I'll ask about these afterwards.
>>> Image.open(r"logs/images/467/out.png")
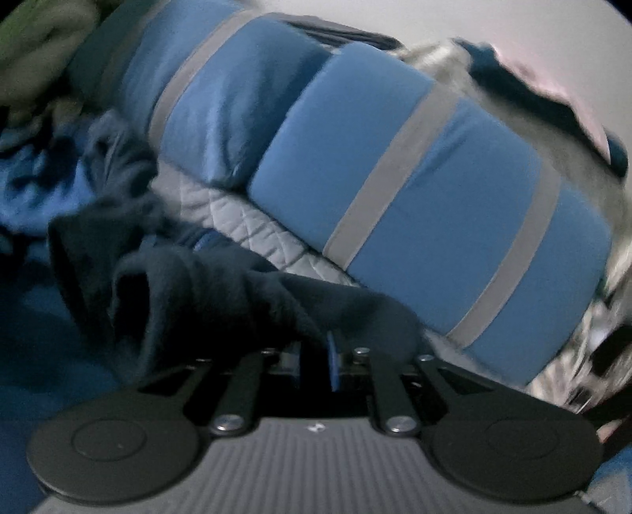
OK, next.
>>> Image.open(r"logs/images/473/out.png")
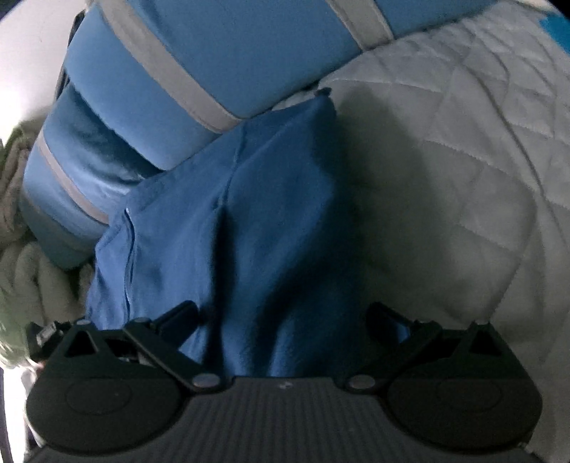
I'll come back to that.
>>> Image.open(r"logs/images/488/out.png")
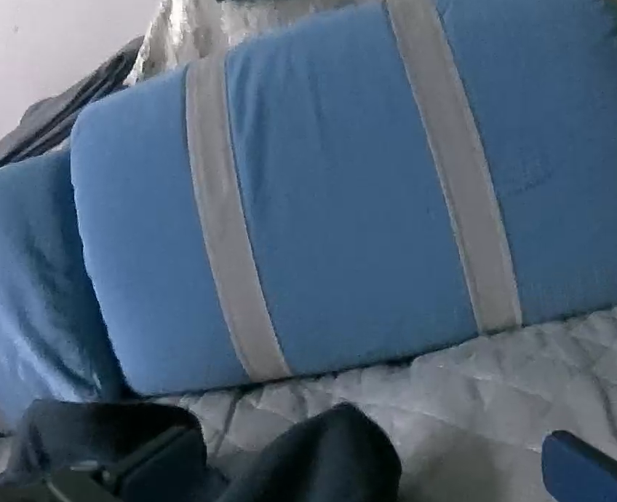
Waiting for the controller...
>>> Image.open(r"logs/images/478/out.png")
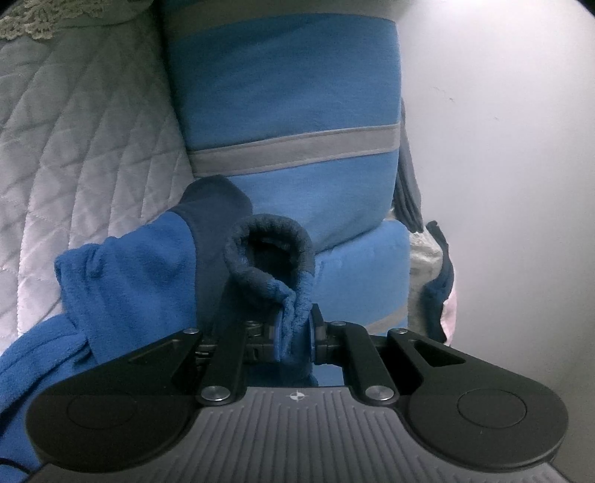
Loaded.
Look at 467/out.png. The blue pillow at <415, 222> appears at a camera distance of 14.6 in.
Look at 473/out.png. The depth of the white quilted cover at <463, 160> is 5.9 in.
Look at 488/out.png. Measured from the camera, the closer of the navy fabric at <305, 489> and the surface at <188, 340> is the navy fabric at <305, 489>.
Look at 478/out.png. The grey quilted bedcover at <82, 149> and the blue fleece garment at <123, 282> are 4.8 in apart.
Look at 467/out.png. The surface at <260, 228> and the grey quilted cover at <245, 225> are 0.9 in apart.
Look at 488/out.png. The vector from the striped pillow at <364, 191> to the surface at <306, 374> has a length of 7.2 in.
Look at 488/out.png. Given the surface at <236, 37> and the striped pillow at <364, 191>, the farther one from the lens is the surface at <236, 37>.
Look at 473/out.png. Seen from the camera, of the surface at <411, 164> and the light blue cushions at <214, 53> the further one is the light blue cushions at <214, 53>.
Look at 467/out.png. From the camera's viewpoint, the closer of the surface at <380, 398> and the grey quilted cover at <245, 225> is the surface at <380, 398>.
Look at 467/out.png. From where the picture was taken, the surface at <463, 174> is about 13.6 in away.
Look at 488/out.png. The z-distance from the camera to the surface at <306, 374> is 20.0 in.
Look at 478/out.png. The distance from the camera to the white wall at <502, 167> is 25.5 in.
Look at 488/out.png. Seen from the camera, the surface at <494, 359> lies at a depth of 15.9 in.
